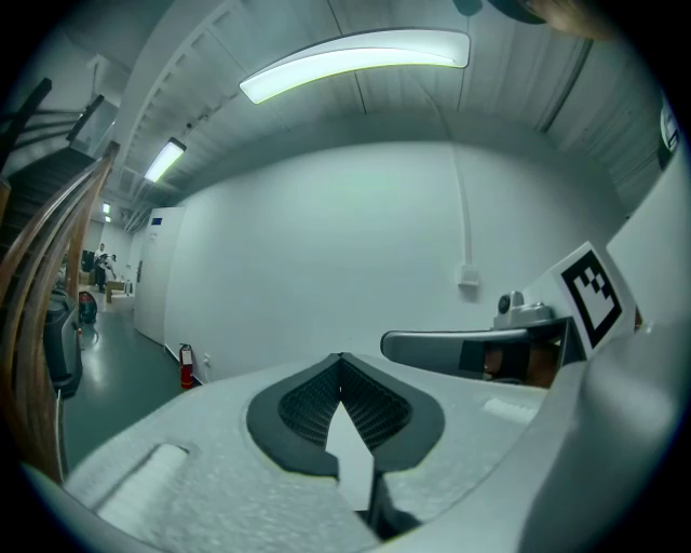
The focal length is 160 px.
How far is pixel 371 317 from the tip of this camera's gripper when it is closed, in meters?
0.694

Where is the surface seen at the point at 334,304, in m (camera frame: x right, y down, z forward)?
(-0.051, 0.154, 0.841)

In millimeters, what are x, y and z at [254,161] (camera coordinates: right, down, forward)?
(-859, -1087, 1264)

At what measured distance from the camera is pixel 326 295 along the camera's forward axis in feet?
2.819

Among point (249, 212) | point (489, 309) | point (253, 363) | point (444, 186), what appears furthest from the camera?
point (249, 212)

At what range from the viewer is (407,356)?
0.112 m

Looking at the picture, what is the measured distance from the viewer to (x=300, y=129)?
1.146 meters

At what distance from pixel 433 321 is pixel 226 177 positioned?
2231 millimetres

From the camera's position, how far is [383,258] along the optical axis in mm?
795

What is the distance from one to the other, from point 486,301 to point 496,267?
17.7cm

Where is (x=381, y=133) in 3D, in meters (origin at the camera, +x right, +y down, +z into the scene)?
(0.259, -0.972, 0.899)

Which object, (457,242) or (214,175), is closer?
(457,242)

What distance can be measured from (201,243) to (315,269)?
1415 millimetres

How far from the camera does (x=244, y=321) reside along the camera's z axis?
3.345 ft

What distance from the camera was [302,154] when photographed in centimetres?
107.3

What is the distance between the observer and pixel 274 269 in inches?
38.90

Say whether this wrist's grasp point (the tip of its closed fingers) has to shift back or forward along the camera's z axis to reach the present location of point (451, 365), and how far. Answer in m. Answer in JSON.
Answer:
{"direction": "back", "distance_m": 0.019}

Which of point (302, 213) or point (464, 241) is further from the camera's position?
point (302, 213)

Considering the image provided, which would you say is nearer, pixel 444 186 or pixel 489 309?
pixel 489 309

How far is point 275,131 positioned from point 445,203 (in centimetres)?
162.9

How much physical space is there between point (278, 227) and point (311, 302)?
0.562 meters

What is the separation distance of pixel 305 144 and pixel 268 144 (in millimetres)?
498

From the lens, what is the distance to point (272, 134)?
4.079 feet

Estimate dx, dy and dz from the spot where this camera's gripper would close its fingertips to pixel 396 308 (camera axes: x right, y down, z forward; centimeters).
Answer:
(24.3, 10.7, 63.5)

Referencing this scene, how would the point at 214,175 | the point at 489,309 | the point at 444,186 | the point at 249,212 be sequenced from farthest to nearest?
the point at 214,175 > the point at 249,212 > the point at 444,186 > the point at 489,309

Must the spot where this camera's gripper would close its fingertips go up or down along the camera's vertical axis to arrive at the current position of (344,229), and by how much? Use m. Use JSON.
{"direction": "up", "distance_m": 0.302}

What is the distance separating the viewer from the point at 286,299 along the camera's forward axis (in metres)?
0.932
